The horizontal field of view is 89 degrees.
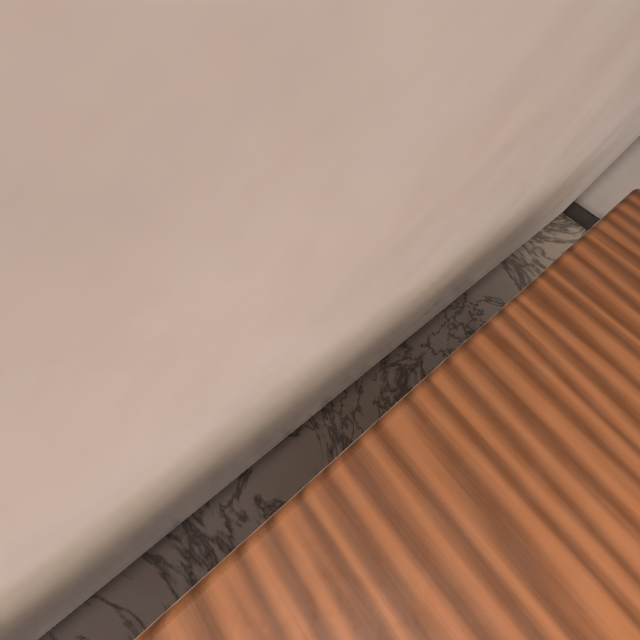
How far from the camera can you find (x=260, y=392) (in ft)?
1.586

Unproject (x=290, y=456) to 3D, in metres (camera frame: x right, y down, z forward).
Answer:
(-0.100, 0.463, 1.098)

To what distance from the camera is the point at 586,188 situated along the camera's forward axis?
5.411 feet

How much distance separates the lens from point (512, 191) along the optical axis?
0.590 meters

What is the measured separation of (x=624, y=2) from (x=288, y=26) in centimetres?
39.7

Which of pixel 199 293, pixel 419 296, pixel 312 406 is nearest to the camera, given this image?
pixel 199 293

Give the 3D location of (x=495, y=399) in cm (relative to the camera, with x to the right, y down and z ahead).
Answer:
(26.9, 12.2, 49.7)

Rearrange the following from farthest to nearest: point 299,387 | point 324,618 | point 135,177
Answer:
point 299,387 → point 324,618 → point 135,177

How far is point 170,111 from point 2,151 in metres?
0.053

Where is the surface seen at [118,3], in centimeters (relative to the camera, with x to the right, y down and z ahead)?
(-5.6, -8.8, 9.0)

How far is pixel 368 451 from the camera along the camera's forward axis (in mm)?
447

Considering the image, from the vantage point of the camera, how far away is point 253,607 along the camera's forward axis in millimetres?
362

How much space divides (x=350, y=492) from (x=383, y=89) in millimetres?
428

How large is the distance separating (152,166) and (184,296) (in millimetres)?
89

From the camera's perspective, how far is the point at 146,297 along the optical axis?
0.182m

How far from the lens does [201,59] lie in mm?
114

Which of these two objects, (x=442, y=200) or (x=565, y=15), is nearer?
(x=565, y=15)

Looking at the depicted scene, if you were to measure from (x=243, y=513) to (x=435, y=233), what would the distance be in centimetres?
99.8

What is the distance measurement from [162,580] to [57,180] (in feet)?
3.892

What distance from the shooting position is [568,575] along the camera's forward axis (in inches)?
15.79

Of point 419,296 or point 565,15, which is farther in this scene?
point 419,296

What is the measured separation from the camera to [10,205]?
0.109 m

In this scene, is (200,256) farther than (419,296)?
No
